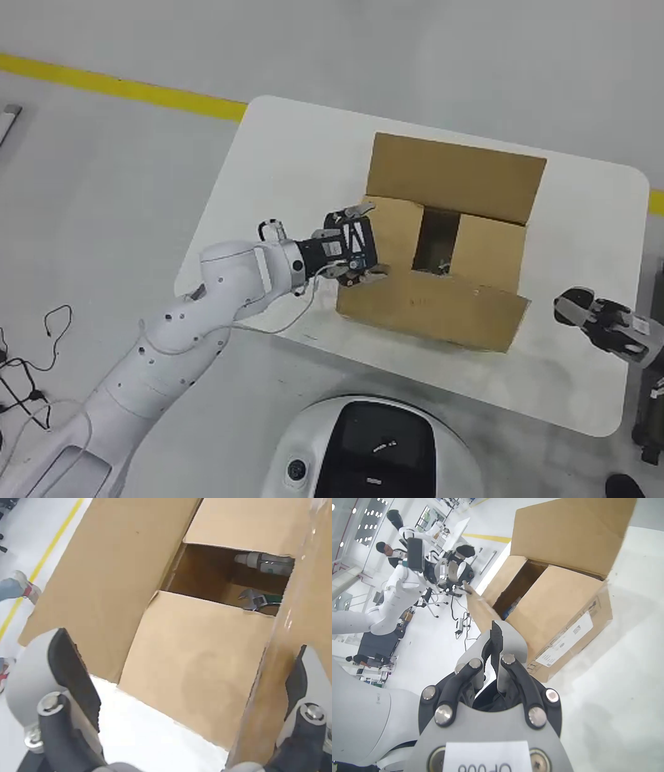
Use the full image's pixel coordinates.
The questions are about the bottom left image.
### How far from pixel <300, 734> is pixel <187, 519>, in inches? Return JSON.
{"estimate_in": 11.5}

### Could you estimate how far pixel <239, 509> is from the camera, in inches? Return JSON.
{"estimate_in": 9.9}

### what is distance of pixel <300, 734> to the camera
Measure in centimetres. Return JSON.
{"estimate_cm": 7.1}

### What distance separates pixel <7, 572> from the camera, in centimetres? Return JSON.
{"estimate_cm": 236.1}

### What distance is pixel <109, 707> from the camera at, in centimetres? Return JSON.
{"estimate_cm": 45.5}

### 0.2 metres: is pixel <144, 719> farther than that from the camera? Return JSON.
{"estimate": true}

